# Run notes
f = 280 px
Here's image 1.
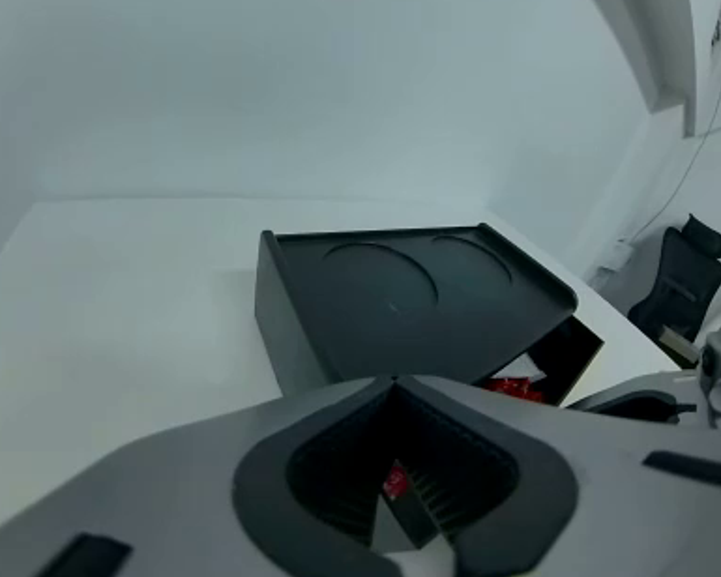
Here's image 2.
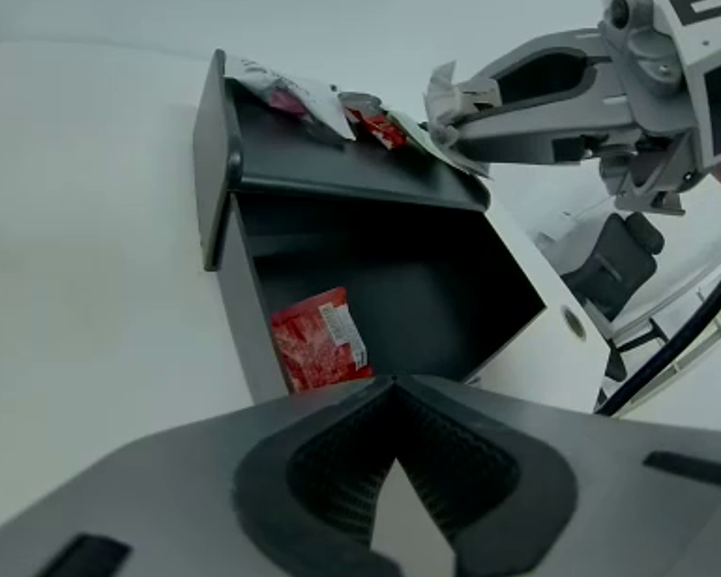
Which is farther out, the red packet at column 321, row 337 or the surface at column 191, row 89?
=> That would be the surface at column 191, row 89.
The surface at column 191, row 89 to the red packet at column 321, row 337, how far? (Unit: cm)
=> My estimate is 30 centimetres.
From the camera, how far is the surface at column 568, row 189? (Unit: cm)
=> 124 centimetres or so.
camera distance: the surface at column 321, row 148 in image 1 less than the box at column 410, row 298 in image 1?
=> No.
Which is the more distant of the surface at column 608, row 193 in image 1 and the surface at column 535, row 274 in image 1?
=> The surface at column 608, row 193 in image 1 is the farther one.
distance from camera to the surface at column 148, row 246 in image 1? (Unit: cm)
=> Depth: 25 centimetres.
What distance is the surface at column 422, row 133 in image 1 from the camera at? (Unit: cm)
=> Around 40 centimetres.
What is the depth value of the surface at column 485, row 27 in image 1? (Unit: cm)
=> Depth: 30 centimetres.
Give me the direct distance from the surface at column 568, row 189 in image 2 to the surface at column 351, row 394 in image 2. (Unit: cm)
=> ~171 centimetres
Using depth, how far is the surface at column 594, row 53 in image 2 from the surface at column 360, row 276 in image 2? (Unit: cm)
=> About 21 centimetres.
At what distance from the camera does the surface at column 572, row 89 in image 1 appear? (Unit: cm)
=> Looks like 45 centimetres.
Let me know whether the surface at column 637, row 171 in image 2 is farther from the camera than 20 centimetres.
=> No.
